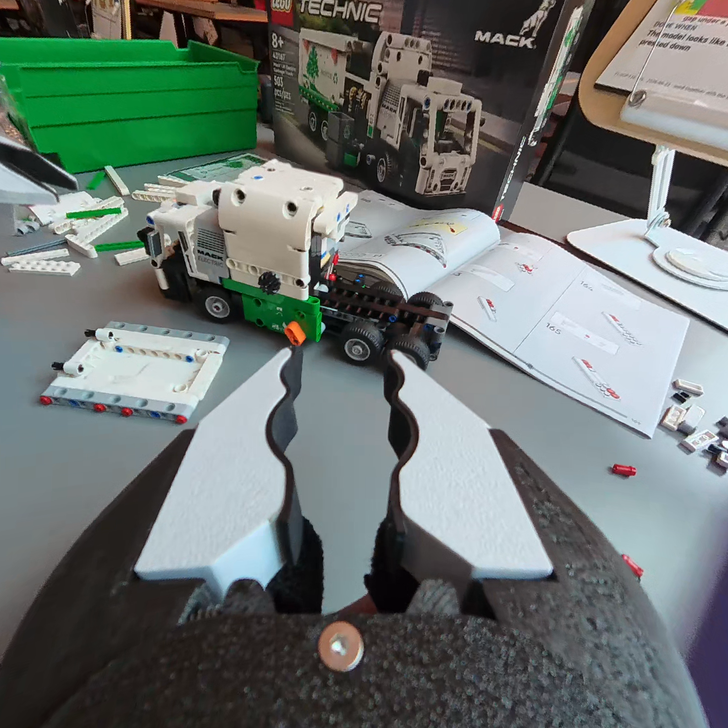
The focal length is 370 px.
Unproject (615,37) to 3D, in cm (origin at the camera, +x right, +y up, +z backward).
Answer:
(22.2, 28.8, -36.4)

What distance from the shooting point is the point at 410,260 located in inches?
12.87

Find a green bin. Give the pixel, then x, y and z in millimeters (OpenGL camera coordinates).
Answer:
(135, 103), at (-275, 309, -455)

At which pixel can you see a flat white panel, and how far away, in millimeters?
(135, 370), 233 millimeters

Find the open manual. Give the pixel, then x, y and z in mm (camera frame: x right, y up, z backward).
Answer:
(526, 304), at (134, 48, -319)

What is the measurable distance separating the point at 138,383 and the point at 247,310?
84mm

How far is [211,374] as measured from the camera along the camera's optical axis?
23.1 centimetres

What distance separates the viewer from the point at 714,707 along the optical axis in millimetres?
138

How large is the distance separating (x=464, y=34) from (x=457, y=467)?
433 mm

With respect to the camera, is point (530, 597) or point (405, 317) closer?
point (530, 597)

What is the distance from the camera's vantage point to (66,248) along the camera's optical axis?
325mm

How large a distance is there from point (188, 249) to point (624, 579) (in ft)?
0.86

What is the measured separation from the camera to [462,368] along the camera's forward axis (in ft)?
0.88

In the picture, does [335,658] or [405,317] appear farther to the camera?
[405,317]

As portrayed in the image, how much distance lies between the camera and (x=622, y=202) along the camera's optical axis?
3.887ft

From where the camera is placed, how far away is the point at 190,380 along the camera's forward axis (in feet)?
0.75

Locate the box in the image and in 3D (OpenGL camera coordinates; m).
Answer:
[421, 89], at (0.058, 0.281, -0.409)

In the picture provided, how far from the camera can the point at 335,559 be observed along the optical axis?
16.2 cm

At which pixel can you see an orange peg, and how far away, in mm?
[295, 332], 245 mm

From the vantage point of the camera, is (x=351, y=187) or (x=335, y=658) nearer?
(x=335, y=658)

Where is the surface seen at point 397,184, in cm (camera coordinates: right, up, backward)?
(3.9, 21.7, -47.5)

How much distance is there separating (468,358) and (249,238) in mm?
171
